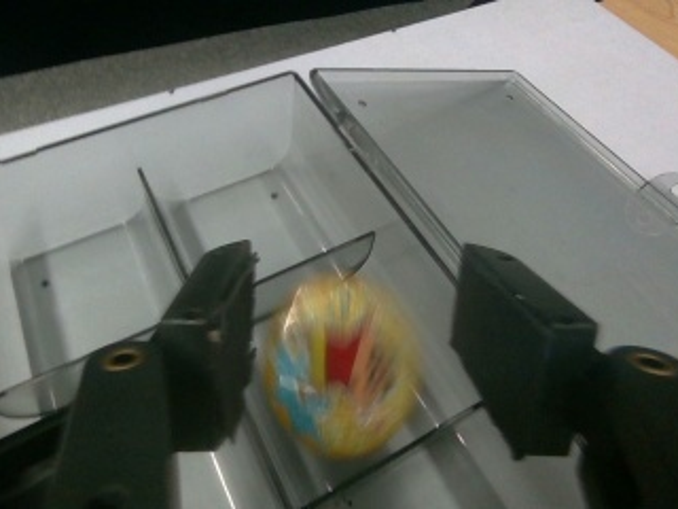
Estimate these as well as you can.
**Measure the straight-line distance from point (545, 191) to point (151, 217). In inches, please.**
6.3 inches

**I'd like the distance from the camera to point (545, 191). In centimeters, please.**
19.7 centimeters

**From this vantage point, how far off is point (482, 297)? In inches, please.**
3.3 inches

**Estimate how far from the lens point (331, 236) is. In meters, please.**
0.174 meters

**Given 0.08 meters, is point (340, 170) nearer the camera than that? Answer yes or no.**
no

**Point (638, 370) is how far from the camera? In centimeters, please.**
6.6 centimeters

